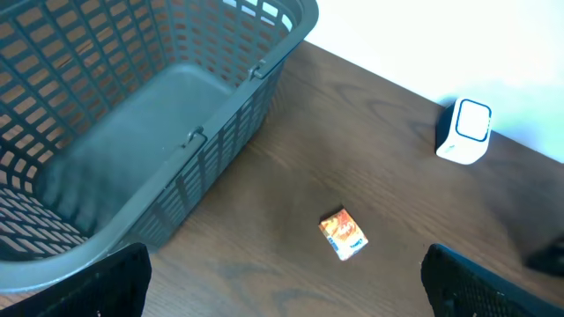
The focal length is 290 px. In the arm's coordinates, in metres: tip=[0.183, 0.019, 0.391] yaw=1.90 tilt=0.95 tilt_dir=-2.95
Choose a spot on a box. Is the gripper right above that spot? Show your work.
Box: at (343, 233)
Spot straight below the gripper: (235, 295)
Offset right in the picture ≈ 0.172 m
Offset up in the picture ≈ 0.096 m
Picture right, in the arm's axes = (cos(yaw), sin(yaw)) = (cos(1.90), sin(1.90)) = (-0.323, 0.946)
Picture up, in the arm's axes = (-sin(yaw), cos(yaw)) = (-0.946, -0.323)
Move = offset right * picture right + offset up * picture up = 0.172 * (-0.323, 0.946) + 0.096 * (-0.946, -0.323) = (-0.146, 0.132) m
Goal = tip + move = (0.183, 0.019) + (-0.146, 0.132) = (0.037, 0.151) m
Distance to move = sqrt((-0.146)^2 + 0.132^2) = 0.197 m
Lined up (within 0.02 m)? 0.197 >= 0.02, so no
